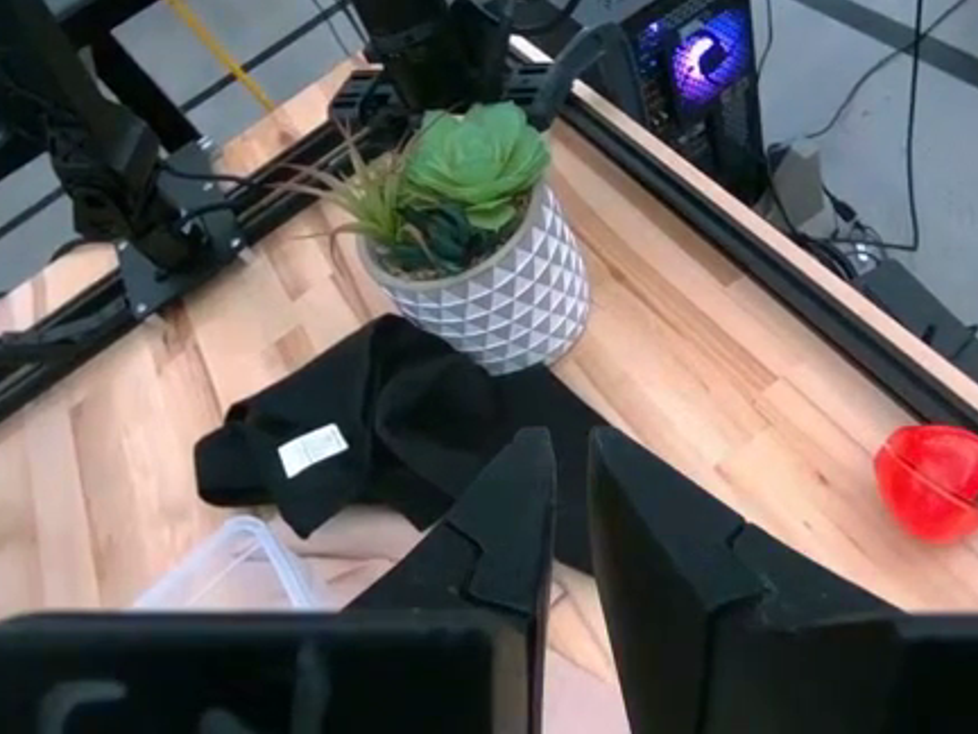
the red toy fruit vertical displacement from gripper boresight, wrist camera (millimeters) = 139 down
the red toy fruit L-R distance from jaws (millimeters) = 206 right
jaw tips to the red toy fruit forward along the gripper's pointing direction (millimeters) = 227
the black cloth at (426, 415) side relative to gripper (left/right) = left
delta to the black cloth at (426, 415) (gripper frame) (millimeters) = 63 left, 158 down, 319 forward
